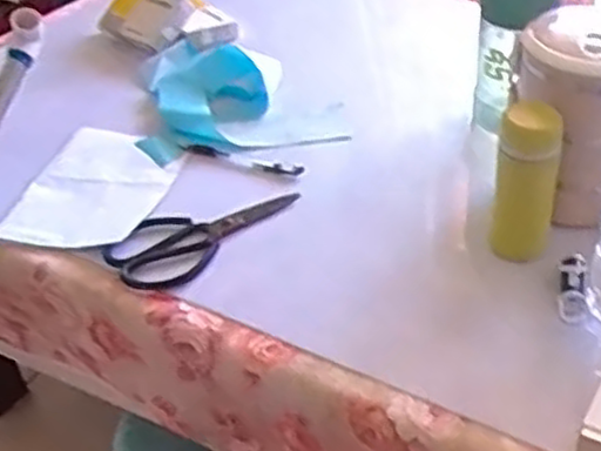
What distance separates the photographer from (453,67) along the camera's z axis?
1.761 metres

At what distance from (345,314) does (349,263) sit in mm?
59

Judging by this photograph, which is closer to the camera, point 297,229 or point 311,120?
point 297,229

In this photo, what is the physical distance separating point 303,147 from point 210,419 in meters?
0.356

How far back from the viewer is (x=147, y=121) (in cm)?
111.3

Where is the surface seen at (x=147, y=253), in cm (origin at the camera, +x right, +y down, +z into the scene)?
(-15.0, 2.9, 89.5)

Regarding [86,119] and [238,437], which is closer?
[238,437]

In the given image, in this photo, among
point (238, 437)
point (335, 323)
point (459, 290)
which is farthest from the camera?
point (335, 323)

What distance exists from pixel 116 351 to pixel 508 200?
0.430 m

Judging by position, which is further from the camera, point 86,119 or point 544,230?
point 86,119

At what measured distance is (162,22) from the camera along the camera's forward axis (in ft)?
4.275

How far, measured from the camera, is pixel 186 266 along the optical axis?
0.879 metres

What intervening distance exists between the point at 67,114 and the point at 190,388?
0.449 m

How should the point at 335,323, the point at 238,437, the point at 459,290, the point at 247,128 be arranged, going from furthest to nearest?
1. the point at 247,128
2. the point at 335,323
3. the point at 238,437
4. the point at 459,290

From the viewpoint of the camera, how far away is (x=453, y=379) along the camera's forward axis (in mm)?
742

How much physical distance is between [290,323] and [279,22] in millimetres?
647

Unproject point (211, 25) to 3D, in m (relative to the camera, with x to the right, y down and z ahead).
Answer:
(-0.121, -0.286, 1.259)

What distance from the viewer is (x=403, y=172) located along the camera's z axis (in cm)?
102.6

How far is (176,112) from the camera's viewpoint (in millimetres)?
1081

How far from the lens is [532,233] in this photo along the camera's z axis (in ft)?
2.702

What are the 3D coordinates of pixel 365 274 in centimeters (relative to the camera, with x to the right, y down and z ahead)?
(7.7, 5.7, 98.1)

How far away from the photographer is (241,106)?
1.141 m

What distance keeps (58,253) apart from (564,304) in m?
0.522
